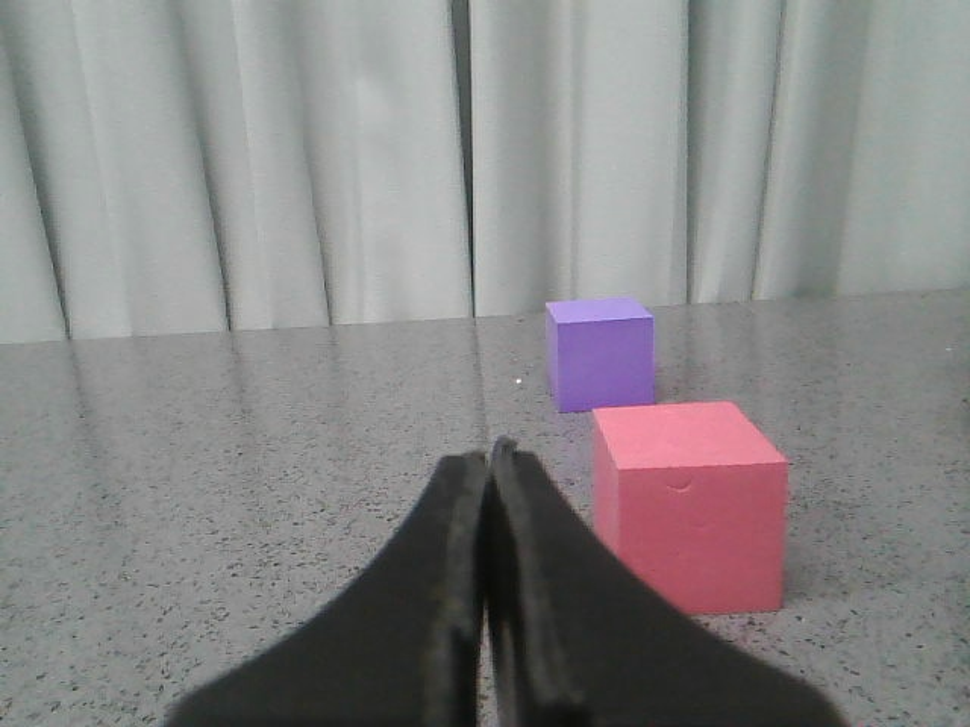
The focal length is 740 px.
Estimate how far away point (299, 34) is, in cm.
67.2
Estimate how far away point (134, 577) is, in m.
0.324
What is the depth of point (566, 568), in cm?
7.8
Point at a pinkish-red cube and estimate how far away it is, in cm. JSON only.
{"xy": [691, 503], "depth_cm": 26.7}
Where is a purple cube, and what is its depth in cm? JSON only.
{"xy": [602, 352], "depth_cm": 46.7}
